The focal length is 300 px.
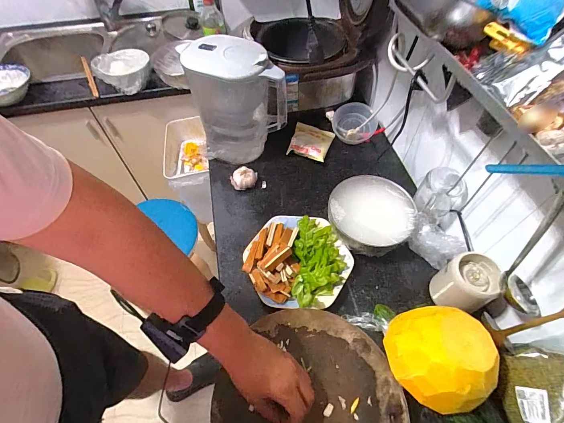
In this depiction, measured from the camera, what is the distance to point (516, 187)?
0.462 metres

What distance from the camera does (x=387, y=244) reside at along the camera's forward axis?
56.0 centimetres

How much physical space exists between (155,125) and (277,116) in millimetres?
572

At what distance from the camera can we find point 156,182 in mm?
1226

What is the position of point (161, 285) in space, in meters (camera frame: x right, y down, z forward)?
(-0.143, 0.088, 0.359)

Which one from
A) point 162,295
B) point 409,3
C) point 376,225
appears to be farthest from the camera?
point 376,225

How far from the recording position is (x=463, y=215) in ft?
1.878

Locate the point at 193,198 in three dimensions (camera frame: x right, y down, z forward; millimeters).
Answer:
(-308, -46, 1061)

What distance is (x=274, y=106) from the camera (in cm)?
69.5

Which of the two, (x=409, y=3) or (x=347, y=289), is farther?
(x=347, y=289)

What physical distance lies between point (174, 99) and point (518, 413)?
43.84 inches

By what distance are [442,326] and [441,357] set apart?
41mm

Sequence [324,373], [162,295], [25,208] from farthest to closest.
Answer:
[324,373] → [162,295] → [25,208]

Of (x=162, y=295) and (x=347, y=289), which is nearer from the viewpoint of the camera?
(x=162, y=295)

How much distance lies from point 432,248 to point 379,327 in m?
0.178

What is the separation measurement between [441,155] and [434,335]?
38.6cm

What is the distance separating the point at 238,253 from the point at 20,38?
1.314 metres

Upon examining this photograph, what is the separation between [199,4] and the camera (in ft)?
3.778

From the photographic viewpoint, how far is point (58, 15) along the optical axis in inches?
45.46

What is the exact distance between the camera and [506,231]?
1.626 ft

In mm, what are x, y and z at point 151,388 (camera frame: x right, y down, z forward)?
(-398, 539, 924)

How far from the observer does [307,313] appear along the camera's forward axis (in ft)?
1.725

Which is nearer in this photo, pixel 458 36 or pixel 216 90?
pixel 458 36
